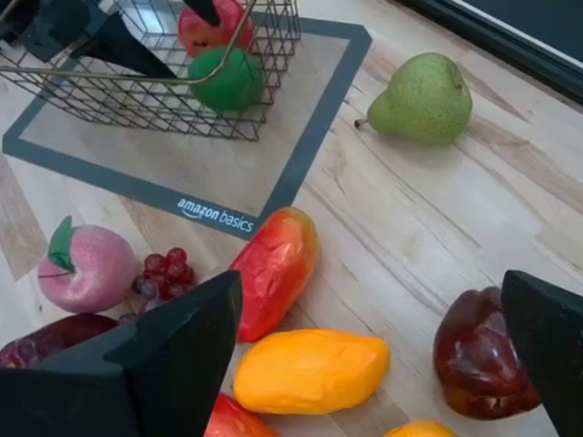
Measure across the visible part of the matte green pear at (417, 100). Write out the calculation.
Real span ≈ 7.2 cm
Edges: (408, 137), (430, 53)
Apparent span = √((430 − 408)² + (137 − 53)²) = 87 px
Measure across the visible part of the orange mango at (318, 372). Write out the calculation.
Real span ≈ 10.7 cm
Edges: (237, 372), (385, 372)
Apparent span = 385 − 237 = 148 px
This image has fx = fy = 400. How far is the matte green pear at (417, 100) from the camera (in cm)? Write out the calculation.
Distance = focal length × real span ÷ apparent span = 400 × 7.2 ÷ 87 = 33.1 cm
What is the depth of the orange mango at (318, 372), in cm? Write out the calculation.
Distance = focal length × real span ÷ apparent span = 400 × 10.7 ÷ 148 = 28.9 cm
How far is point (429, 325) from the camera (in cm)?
31.8
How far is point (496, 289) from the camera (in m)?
0.277
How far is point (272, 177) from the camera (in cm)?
40.6
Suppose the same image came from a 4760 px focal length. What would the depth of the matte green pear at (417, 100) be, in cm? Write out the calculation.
Distance = focal length × real span ÷ apparent span = 4760 × 7.2 ÷ 87 = 393.9 cm
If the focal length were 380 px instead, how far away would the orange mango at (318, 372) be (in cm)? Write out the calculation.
Distance = focal length × real span ÷ apparent span = 380 × 10.7 ÷ 148 = 27.5 cm
